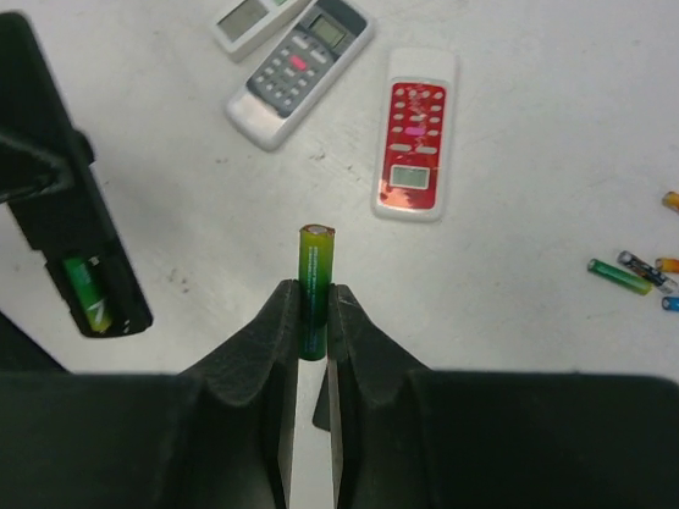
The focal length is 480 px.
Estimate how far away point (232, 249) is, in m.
0.387
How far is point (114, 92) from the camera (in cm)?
40.6
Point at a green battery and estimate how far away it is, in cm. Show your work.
Location: (318, 238)
Opposite edges: (308, 359), (318, 225)
Apparent size = sqrt((318 - 308)**2 + (359 - 225)**2) = 134 px
Real size ~ 4.2 cm
Depth = focal length * real size / apparent size = 480 * 4.2 / 134 = 15.0 cm
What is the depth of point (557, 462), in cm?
3.0
